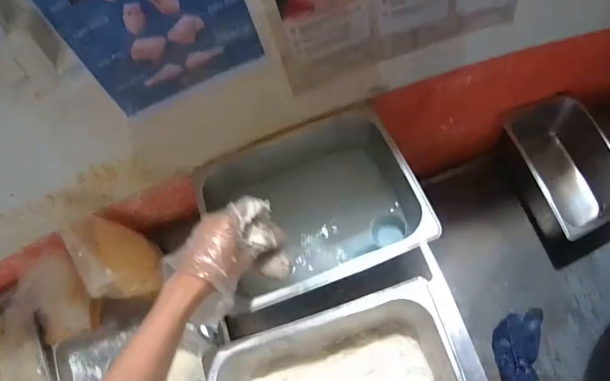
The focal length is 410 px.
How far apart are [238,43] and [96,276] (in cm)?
40.8

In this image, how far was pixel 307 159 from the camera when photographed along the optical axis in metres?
0.693

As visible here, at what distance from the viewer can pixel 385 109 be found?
703 millimetres

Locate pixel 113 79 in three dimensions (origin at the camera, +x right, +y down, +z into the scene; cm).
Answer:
(-24.0, -14.5, 46.2)

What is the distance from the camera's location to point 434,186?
2.953 ft

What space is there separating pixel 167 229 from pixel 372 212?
38.4cm

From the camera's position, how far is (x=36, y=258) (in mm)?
631

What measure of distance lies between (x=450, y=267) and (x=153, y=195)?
25.18 inches

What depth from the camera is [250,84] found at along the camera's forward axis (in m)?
0.564

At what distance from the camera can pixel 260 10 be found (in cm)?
46.6

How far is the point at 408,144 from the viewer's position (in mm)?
796

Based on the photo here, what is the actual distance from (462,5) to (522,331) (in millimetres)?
615

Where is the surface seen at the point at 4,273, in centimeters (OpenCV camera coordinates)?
(-59.8, 15.4, 63.5)

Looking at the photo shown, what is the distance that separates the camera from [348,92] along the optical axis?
64.6 cm

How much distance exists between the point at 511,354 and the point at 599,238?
1.215 ft

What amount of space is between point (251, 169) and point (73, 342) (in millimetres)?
472

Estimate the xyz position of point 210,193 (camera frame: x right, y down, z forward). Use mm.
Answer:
(-160, 4, 683)

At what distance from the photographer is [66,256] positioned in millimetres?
626
